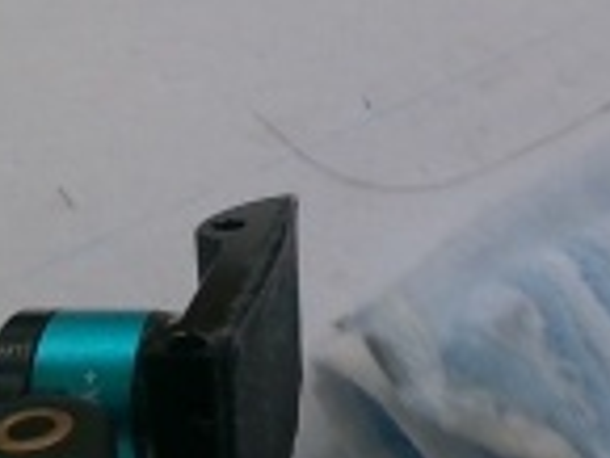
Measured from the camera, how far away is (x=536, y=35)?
0.218 metres

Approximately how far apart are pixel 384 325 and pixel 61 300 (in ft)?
0.183

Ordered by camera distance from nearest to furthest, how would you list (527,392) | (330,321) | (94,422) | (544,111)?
(94,422) → (527,392) → (330,321) → (544,111)

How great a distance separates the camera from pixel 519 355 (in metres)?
0.136

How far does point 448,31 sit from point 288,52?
40mm

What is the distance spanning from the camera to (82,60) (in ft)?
0.648

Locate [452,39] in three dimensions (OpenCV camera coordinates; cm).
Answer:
(3.5, -4.5, 21.4)

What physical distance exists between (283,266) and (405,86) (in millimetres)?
118

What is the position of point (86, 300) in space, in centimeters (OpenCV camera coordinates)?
(-3.6, 1.2, 15.8)

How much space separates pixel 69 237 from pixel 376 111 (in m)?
0.069

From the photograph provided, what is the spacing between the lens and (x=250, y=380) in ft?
0.260

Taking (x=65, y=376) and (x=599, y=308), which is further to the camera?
(x=599, y=308)

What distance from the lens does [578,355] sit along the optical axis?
148 millimetres

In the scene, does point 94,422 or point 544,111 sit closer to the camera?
point 94,422

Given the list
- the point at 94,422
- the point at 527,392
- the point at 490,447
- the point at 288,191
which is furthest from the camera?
the point at 288,191

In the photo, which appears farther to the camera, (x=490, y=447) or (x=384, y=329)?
(x=384, y=329)

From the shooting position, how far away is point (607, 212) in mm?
178

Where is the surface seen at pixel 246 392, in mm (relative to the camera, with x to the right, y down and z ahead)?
(-5, 14, 77)

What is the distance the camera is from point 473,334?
13.5 centimetres

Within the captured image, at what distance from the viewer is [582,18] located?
0.225 m

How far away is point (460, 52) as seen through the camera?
211mm

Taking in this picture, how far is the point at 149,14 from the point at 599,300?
11.7 centimetres

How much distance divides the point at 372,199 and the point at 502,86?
4.9 centimetres
